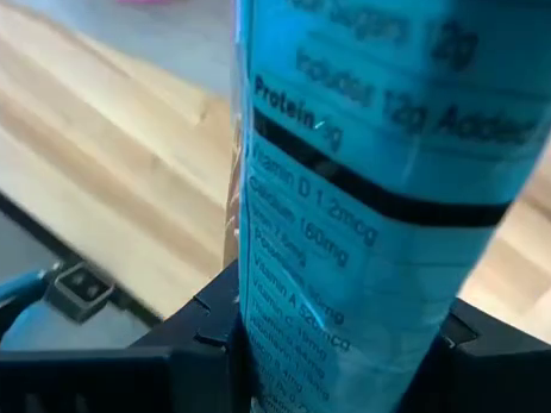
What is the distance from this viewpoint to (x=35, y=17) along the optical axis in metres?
0.371

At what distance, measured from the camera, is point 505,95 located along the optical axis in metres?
0.043

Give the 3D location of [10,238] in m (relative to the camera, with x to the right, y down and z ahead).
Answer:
(-0.290, 0.035, 0.427)

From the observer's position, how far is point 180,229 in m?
0.386

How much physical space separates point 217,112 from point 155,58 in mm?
75

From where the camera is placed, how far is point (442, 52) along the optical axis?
0.138 feet

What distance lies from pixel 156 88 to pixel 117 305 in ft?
0.752

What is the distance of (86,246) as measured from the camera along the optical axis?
40.8cm

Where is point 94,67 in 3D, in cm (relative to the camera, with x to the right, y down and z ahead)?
(-17.1, -13.2, 36.9)

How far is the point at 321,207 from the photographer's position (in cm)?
5.8

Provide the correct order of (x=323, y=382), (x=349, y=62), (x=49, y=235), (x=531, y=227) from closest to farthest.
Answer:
(x=349, y=62), (x=323, y=382), (x=531, y=227), (x=49, y=235)

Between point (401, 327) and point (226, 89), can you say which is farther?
point (226, 89)

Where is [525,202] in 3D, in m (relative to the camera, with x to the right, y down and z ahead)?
(0.213, -0.003, 0.323)

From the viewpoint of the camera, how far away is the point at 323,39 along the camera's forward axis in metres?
0.049

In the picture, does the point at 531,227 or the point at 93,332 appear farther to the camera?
the point at 93,332

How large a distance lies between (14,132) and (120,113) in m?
0.121

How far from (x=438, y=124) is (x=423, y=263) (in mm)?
20

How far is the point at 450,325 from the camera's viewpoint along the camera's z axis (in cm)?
6.6

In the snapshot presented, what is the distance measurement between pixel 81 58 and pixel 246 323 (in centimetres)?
38.3

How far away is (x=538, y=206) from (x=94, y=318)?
44.8cm

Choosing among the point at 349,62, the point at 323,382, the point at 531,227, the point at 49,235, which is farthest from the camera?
the point at 49,235

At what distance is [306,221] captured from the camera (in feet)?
0.200
